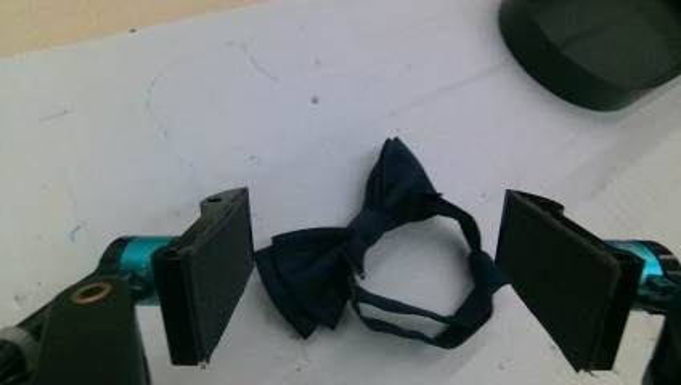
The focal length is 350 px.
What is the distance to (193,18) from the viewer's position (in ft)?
0.77

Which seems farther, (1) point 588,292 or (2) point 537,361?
(2) point 537,361

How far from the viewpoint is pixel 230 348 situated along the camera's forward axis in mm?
158

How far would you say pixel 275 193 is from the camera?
195 mm

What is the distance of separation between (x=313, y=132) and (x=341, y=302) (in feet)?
0.34

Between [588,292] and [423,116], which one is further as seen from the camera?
[423,116]

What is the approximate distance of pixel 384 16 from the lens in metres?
0.28

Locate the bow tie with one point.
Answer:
[354, 247]

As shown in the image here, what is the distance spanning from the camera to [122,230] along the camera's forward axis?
168mm

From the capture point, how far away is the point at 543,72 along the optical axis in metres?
0.28

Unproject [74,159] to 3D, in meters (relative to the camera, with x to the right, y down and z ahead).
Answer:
(-0.135, -0.016, 0.176)

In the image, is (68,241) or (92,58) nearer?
(68,241)

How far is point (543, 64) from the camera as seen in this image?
0.28 metres

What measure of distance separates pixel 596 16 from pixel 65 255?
0.49 metres

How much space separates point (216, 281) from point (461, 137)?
0.695ft

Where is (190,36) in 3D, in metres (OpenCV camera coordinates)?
(-0.097, -0.101, 0.225)

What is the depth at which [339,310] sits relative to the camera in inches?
6.53

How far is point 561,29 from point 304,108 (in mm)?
285
